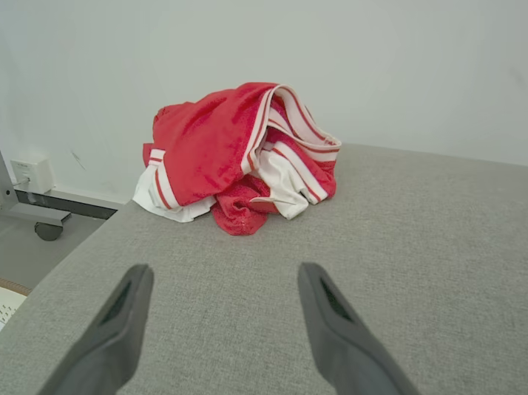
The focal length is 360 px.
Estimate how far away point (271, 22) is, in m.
0.637
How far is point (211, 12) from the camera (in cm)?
66.4
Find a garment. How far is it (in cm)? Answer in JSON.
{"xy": [241, 154], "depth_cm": 32.5}
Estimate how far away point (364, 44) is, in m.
0.603
